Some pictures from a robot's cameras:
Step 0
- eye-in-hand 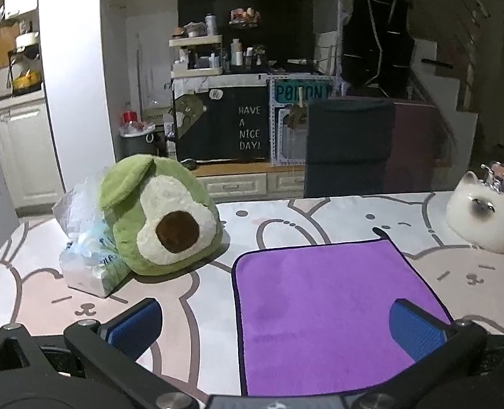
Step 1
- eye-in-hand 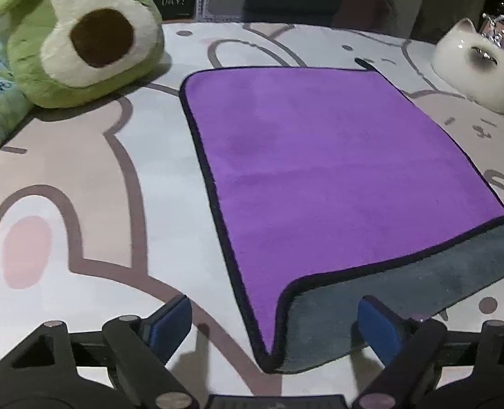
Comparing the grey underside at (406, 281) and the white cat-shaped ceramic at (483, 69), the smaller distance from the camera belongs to the grey underside.
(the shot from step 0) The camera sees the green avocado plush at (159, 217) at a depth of 497 millimeters.
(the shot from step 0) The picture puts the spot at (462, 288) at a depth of 461 millimeters.
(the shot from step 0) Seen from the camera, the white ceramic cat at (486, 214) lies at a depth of 528 millimeters.
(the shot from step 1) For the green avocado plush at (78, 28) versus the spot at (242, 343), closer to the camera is the spot at (242, 343).
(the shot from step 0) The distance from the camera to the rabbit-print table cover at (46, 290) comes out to 484 millimeters.
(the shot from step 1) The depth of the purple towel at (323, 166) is 287 millimeters.
